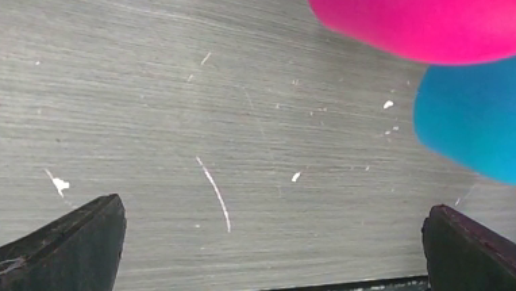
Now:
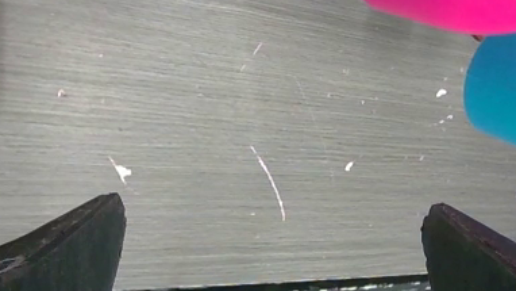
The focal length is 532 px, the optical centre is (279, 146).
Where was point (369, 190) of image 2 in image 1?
[315, 200]
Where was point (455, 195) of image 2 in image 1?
[399, 204]
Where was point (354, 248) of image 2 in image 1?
[299, 257]
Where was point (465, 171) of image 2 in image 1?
[408, 180]
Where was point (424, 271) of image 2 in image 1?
[370, 277]
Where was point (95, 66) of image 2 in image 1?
[31, 75]
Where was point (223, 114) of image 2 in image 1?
[169, 125]
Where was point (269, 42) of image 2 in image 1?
[218, 52]
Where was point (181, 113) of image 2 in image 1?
[124, 123]
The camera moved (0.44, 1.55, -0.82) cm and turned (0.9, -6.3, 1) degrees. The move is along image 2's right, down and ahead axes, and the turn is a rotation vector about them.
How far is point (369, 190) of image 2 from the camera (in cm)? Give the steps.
Same point in image 1: (315, 200)
Lens distortion: small
Without the rotation = (315, 200) rotated by (-0.9, 6.3, -1) degrees = (376, 208)
Shift in y = 208 − 190 = 18 px
Pixels from centre = 208 − 146 = 62 px
Depth = (focal length × move down − pixels from centre × move ahead) / shift = (532 × 1.55 − 62 × (-0.82)) / 18 = (824.6 − (-50.84)) / 18 = 875.44 / 18 = 48.6 cm
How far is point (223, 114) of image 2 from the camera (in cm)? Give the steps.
Same point in image 1: (169, 125)
Lens distortion: small
Without the rotation = (169, 125) rotated by (-0.9, 6.3, -1) degrees = (229, 135)
Shift in y = 135 − 114 = 21 px
Pixels from centre = 135 − 146 = -11 px
Depth = (focal length × move down − pixels from centre × move ahead) / shift = (532 × 1.55 − (-11) × (-0.82)) / 21 = (824.6 − 9.02) / 21 = 815.58 / 21 = 38.8 cm
